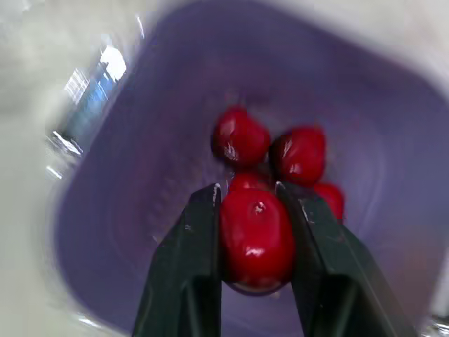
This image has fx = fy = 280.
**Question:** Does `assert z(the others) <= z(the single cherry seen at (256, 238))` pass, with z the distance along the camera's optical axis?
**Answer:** no

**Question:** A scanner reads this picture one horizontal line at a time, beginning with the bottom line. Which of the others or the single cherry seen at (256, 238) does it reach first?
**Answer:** the single cherry

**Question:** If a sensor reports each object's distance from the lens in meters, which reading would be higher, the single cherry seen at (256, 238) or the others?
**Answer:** the others

